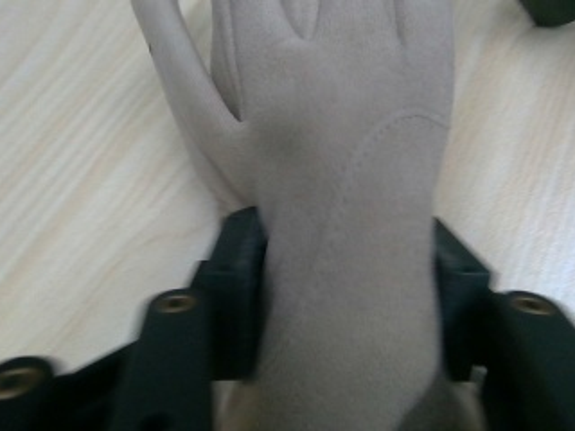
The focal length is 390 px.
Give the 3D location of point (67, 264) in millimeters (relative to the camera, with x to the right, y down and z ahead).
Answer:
(-73, 16, 130)

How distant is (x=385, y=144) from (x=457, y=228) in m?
0.049

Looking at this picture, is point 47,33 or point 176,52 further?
point 47,33

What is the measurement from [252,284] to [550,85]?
0.124 m

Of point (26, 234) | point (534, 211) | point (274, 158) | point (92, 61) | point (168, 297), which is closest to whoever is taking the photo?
point (168, 297)

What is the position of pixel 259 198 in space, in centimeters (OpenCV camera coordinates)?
(-0.7, -0.4, 9.7)

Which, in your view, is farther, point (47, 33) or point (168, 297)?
point (47, 33)

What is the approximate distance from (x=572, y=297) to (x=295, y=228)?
83 mm

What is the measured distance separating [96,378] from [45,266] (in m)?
0.085

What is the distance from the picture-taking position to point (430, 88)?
0.292 feet

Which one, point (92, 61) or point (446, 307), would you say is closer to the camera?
point (446, 307)

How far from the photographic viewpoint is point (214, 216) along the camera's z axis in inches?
4.94

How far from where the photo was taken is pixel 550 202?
0.381ft

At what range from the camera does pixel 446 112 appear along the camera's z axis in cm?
9.3

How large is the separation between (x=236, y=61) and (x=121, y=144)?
0.231ft

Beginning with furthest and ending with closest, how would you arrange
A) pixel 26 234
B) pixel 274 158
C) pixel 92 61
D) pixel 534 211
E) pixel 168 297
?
pixel 92 61
pixel 26 234
pixel 534 211
pixel 274 158
pixel 168 297

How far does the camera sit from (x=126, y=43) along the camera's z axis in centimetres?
16.4

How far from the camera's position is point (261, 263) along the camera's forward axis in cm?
8.7

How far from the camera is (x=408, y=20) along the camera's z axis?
3.53 inches

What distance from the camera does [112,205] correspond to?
0.446ft

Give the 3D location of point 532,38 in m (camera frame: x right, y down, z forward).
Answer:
(0.089, -0.064, 0.138)

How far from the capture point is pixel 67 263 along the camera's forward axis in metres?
0.130

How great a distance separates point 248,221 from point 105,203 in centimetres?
7.0
